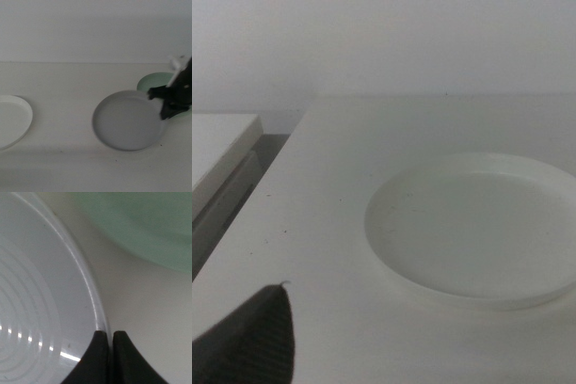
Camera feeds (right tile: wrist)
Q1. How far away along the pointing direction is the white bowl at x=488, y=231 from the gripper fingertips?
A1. Still 24.6cm.

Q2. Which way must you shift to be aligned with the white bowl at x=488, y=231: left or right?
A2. Right, I think.

